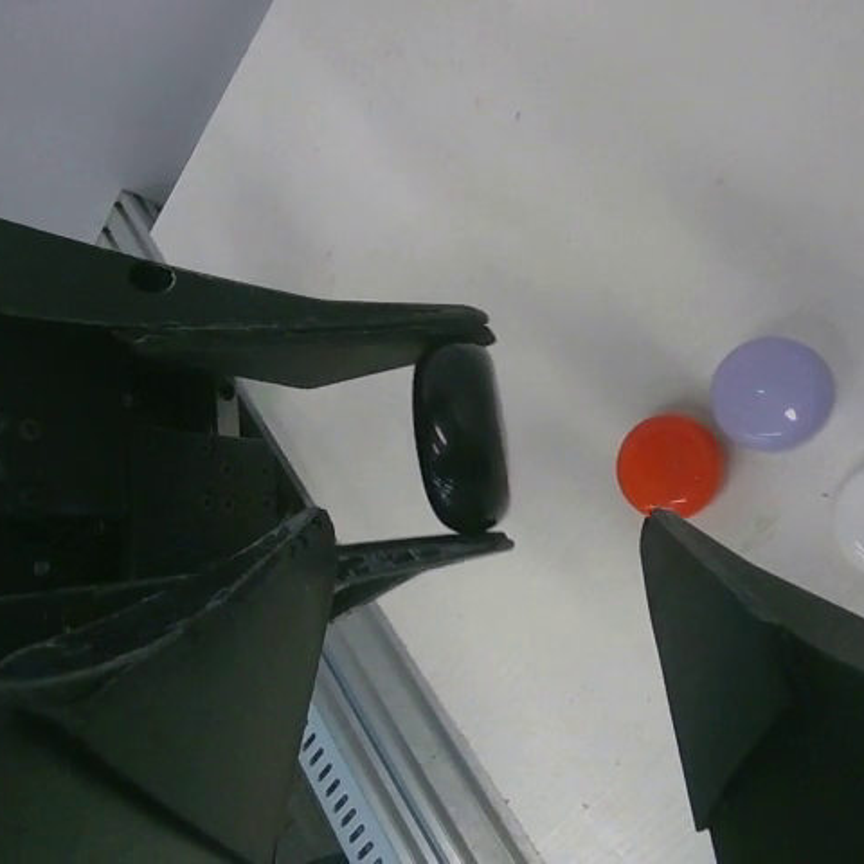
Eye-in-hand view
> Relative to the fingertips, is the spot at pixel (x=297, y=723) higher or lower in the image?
lower
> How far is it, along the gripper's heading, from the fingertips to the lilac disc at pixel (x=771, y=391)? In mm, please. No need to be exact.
about 119 millimeters
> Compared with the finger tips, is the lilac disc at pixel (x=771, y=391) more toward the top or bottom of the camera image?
top
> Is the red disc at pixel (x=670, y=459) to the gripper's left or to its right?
right
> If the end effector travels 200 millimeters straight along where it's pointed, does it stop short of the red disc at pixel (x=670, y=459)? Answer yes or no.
no
